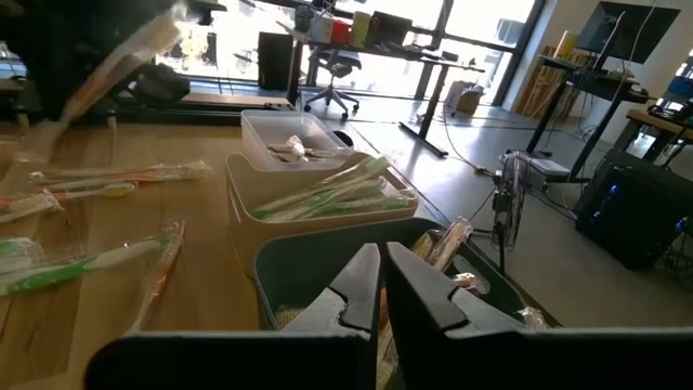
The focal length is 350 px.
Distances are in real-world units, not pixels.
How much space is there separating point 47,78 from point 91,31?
0.06 metres

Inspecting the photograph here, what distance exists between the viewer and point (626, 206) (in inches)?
88.07

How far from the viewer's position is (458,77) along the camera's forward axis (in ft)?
13.97

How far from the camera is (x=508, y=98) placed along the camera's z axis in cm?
505.2

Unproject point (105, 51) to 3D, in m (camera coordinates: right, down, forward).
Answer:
(-0.220, -0.128, 0.309)

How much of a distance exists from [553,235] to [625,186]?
0.53m

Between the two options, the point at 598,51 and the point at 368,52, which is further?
the point at 598,51

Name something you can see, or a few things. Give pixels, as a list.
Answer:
- bins (324, 217)

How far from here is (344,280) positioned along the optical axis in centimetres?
7.8

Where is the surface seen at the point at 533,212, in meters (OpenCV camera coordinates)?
(1.312, 0.124, 2.561)

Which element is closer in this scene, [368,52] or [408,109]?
[368,52]

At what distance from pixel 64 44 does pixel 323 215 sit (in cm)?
27.3

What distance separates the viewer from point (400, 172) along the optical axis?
8.596 ft

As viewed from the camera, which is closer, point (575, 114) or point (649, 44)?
point (649, 44)

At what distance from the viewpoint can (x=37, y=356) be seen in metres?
0.24

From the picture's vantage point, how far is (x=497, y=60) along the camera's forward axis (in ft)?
15.52

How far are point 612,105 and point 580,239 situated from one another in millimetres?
1139

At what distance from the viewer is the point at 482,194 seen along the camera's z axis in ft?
8.52
